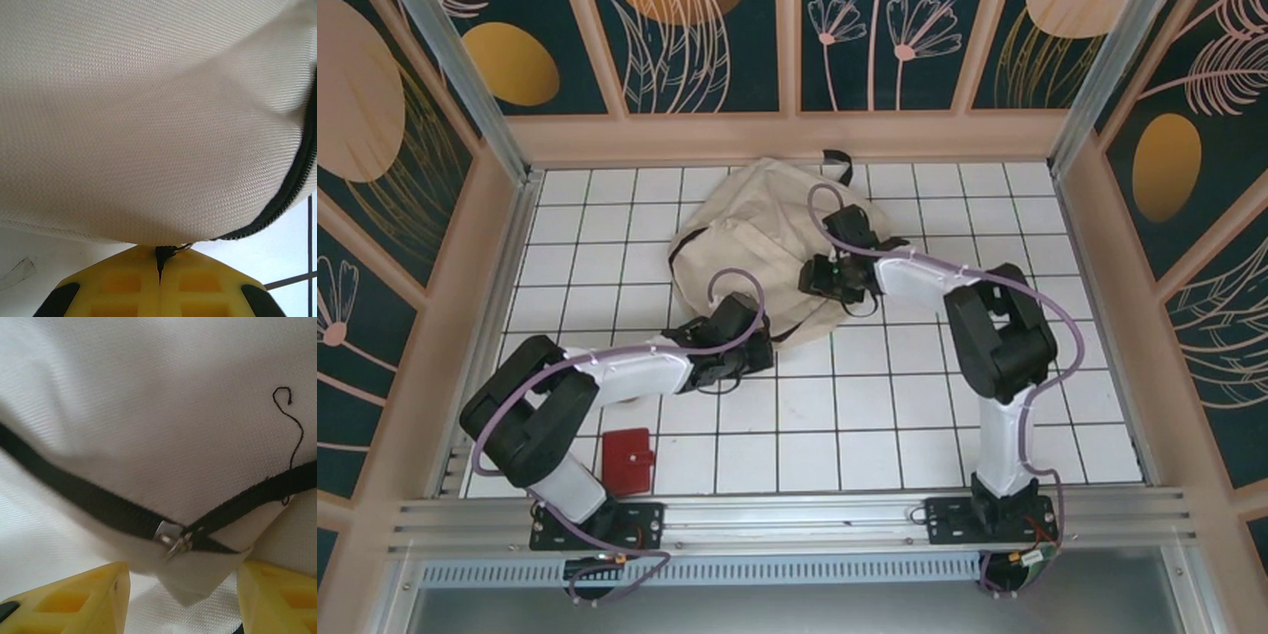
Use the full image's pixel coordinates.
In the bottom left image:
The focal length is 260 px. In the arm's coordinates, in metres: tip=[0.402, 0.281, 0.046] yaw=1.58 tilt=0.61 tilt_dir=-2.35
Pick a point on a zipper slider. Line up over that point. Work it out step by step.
Zipper slider: at (172, 538)
Going straight down, the gripper lands at: (186, 572)
Offset right in the picture ≈ -0.004 m
Offset up in the picture ≈ 0.013 m
Picture right, in the arm's axes = (cos(yaw), sin(yaw)) = (cos(1.58), sin(1.58)) = (-0.009, 1.000)
Picture up, in the arm's axes = (-sin(yaw), cos(yaw)) = (-1.000, -0.009)
Move = offset right × picture right + offset up × picture up = -0.004 × (-0.009, 1.000) + 0.013 × (-1.000, -0.009) = (-0.013, -0.004) m
New position = tip + move = (0.402, 0.281) + (-0.013, -0.004) = (0.389, 0.277) m
Distance to move = √((-0.013)² + (-0.004)²) = 0.014 m
Lined up to begin with (within 0.02 m)? 0.014 < 0.02, so yes
